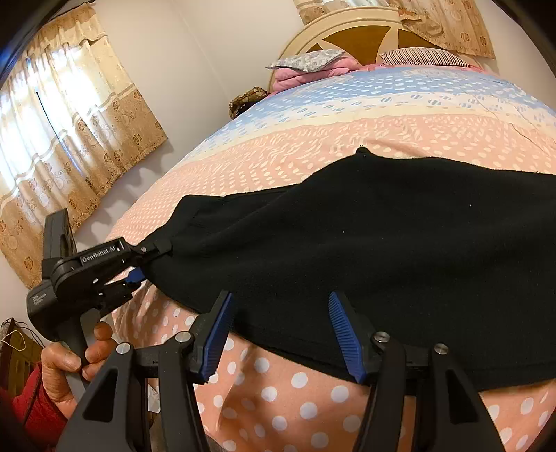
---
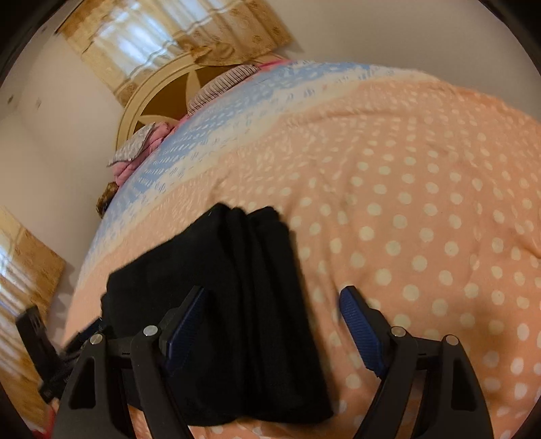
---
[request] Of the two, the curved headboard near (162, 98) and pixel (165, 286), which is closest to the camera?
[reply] Pixel (165, 286).
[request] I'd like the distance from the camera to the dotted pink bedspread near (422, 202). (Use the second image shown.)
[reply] 10.3 cm.
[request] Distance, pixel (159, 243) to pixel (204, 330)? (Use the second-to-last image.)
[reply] 17.0 cm.
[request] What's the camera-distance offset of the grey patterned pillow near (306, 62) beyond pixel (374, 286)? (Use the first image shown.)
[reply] 84.7 cm.
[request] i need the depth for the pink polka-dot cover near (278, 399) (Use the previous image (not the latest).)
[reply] 9.1 cm.
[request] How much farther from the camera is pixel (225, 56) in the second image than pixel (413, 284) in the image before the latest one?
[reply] 103.9 cm.
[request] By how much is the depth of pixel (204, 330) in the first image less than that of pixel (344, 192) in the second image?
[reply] 5.7 cm.
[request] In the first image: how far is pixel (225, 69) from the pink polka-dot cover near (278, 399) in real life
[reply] 233.6 cm.
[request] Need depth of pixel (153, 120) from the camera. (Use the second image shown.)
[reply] 137.5 cm.
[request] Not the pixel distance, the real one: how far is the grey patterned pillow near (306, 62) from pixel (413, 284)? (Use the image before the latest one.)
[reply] 138.8 cm.
